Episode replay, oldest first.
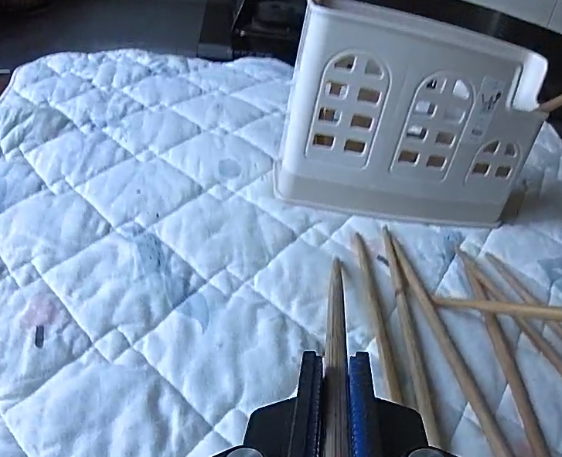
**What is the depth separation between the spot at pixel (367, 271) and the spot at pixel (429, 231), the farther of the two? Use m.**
0.054 m

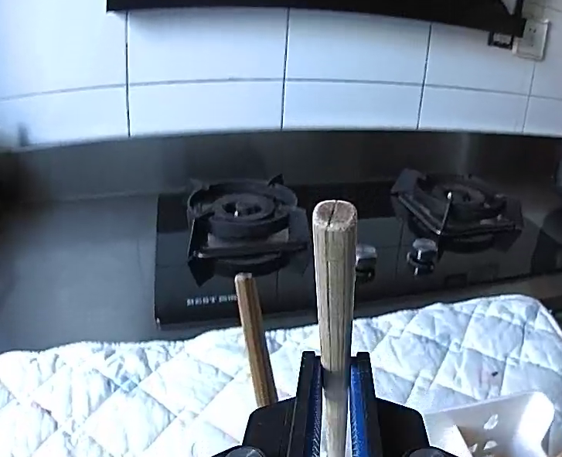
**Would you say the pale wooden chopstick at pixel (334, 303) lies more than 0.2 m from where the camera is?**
no

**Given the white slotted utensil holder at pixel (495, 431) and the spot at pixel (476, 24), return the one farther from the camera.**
the spot at pixel (476, 24)

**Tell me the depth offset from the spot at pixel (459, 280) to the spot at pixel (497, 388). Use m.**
-0.243 m

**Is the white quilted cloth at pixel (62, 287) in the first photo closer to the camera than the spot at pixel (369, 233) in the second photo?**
yes

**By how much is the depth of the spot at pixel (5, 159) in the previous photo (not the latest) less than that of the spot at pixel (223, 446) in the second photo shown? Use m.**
0.055 m

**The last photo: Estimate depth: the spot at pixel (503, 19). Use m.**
0.925 m

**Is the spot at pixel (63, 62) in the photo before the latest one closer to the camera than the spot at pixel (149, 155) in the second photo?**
yes

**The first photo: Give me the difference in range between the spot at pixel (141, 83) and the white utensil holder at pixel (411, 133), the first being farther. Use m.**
0.180 m

